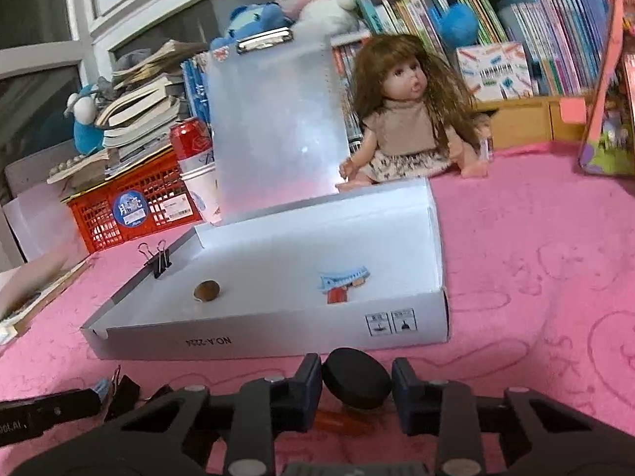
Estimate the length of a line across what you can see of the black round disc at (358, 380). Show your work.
Physical span ≈ 2.6 cm
Edge pixels: (327, 358), (384, 399)
Apparent span = √((384 − 327)² + (399 − 358)²) = 70 px
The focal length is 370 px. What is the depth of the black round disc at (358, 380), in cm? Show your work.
Distance from the camera = focal length × physical span ÷ apparent span = 370 × 2.6 ÷ 70 = 13.7 cm
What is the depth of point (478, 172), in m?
0.461
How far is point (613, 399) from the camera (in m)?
0.136
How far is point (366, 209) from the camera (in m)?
0.405
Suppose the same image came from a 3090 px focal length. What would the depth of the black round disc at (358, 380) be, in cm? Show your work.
Distance from the camera = focal length × physical span ÷ apparent span = 3090 × 2.6 ÷ 70 = 114.8 cm
